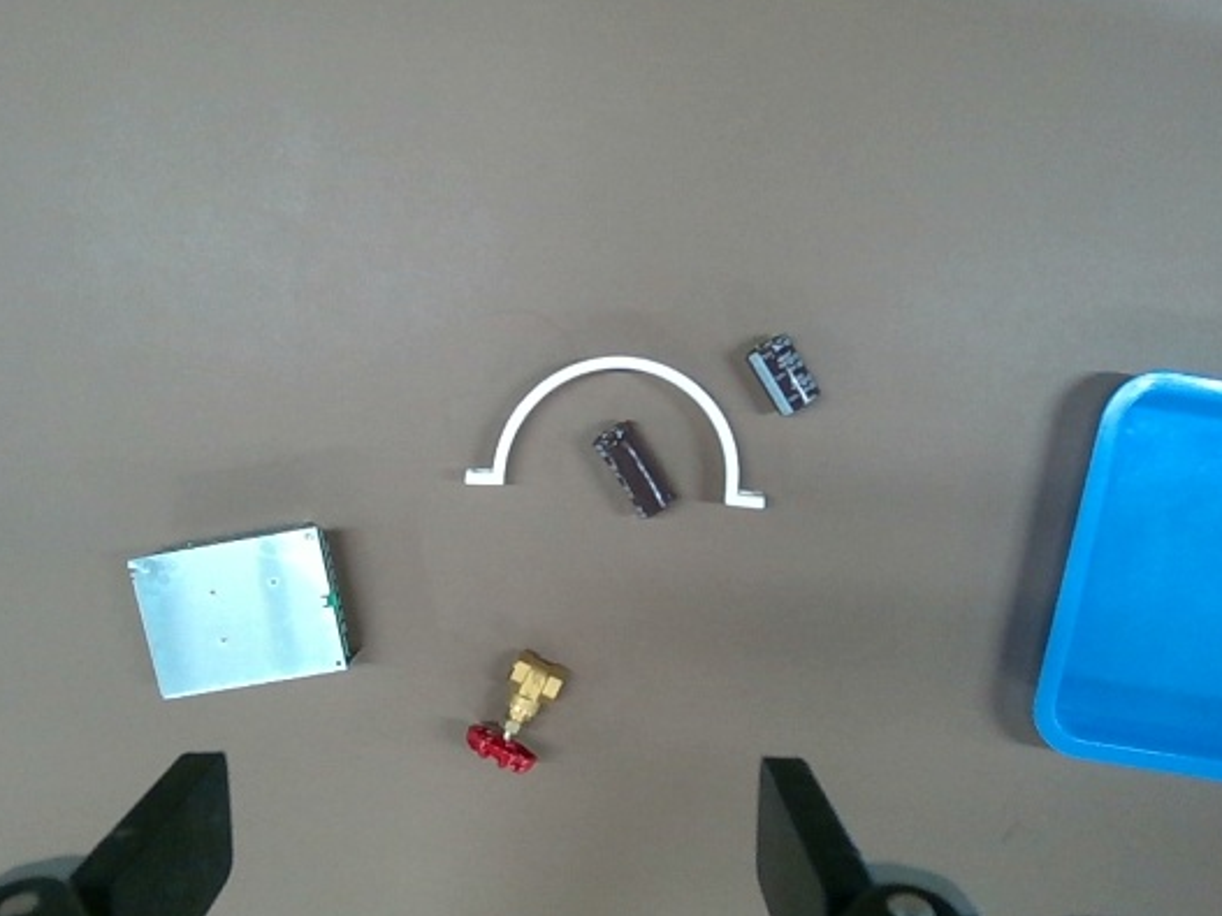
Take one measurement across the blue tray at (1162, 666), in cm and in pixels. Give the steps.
True size ≈ 25.9 cm
Opposite edges: (1156, 765), (1211, 382)
Apparent size = √((1211 - 1156)² + (765 - 382)²) = 387 px
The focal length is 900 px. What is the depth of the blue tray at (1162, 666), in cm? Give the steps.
Depth = focal length × true size / apparent size = 900 × 25.9 / 387 = 60.2 cm
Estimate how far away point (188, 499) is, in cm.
62.4
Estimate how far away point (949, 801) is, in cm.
64.3
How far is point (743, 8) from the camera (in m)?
0.576
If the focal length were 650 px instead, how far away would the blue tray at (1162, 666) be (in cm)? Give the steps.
Depth = focal length × true size / apparent size = 650 × 25.9 / 387 = 43.5 cm
